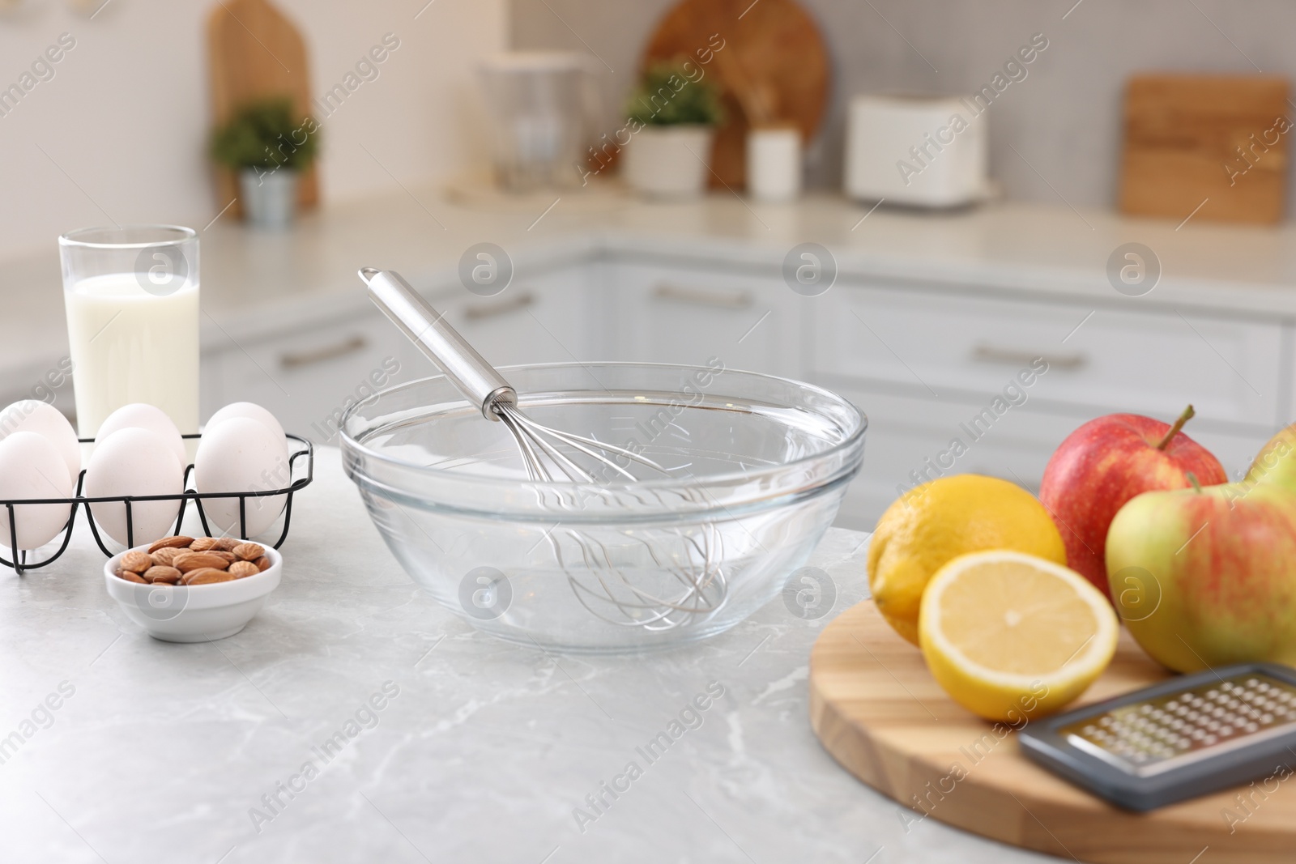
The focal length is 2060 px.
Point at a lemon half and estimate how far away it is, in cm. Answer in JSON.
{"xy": [1015, 632], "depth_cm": 74.8}
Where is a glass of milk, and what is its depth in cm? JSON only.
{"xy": [131, 321], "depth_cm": 105.5}
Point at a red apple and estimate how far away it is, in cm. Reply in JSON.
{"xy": [1116, 479], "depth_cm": 82.8}
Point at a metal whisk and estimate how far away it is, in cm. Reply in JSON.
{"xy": [572, 466], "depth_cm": 90.4}
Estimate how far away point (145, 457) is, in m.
0.92
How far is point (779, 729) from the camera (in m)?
0.78
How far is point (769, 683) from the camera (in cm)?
81.7
